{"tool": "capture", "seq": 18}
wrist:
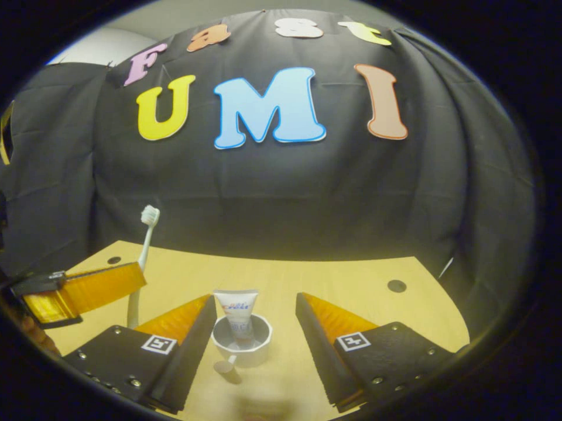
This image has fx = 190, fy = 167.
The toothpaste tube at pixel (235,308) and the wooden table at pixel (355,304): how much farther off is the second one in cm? 15.0 centimetres
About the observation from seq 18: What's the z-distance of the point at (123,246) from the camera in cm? 49.5 centimetres
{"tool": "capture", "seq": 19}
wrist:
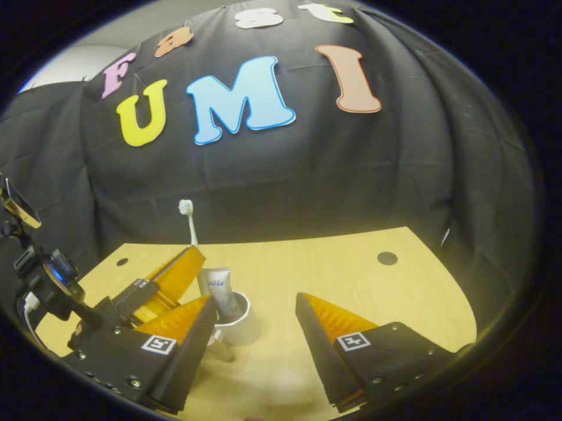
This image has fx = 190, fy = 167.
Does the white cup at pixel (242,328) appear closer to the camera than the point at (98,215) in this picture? Yes
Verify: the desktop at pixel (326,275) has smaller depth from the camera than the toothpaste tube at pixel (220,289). No
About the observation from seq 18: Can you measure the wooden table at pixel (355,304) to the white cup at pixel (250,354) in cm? 24.9 centimetres
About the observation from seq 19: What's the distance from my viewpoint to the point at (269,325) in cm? 27.2 centimetres
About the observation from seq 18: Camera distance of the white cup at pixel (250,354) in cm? 16.0 centimetres
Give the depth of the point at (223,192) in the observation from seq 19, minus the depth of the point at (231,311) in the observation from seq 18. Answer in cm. 42.4 centimetres
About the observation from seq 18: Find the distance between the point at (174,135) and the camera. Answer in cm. 55.3 centimetres
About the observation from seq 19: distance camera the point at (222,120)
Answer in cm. 51.3 centimetres
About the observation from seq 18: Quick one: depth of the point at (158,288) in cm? 34.0 centimetres
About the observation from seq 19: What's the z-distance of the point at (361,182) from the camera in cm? 53.6 centimetres
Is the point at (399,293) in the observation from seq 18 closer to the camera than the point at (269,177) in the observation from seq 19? Yes
